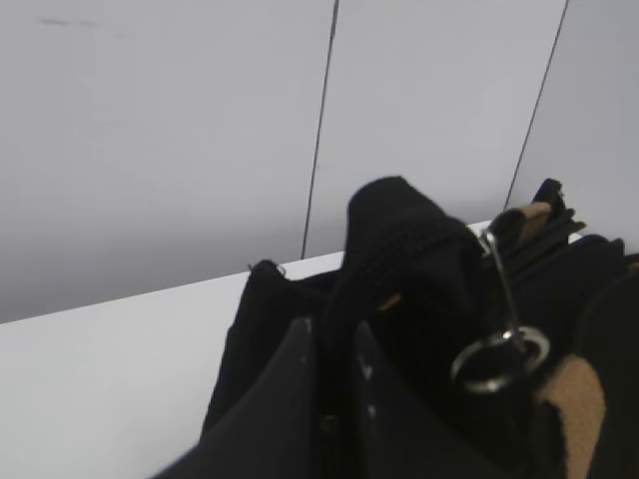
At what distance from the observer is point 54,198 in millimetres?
473

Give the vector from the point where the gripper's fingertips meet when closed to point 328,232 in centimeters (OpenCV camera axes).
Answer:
(0.6, -2.4, 55.4)

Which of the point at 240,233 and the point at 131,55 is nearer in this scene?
the point at 131,55

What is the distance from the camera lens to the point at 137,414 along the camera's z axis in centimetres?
34.8

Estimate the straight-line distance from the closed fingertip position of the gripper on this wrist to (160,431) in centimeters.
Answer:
27.0

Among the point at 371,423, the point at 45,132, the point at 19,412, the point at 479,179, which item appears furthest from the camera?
the point at 479,179

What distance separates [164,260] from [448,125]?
0.430 m

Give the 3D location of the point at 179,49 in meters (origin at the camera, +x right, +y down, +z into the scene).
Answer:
(-0.138, -0.169, 0.474)

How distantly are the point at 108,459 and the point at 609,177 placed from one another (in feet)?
2.363

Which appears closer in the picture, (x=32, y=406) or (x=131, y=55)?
(x=32, y=406)

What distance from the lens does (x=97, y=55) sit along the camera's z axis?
17.36 inches

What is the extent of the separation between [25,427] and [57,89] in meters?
0.279

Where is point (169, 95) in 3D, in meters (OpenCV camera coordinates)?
(-0.152, -0.129, 0.487)

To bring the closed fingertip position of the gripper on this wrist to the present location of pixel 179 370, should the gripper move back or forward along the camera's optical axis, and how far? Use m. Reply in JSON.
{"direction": "forward", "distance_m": 0.274}

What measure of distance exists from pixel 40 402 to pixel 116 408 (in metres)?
0.052

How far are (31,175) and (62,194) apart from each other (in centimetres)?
3.2

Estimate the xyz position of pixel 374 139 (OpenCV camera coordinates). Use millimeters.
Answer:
(69, -114, 645)

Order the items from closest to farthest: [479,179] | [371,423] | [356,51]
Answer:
[371,423]
[356,51]
[479,179]

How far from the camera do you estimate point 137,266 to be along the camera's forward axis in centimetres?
54.9

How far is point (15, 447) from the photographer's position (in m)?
0.313

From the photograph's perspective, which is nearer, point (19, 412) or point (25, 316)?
point (19, 412)

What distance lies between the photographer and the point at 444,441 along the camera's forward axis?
72 mm

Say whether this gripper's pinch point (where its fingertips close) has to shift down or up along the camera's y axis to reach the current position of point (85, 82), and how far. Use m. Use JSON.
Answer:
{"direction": "up", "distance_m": 0.162}

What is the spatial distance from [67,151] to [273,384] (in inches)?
17.71

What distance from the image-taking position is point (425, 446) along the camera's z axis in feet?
0.225

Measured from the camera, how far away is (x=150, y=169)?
0.510 m

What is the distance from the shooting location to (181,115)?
0.502 metres
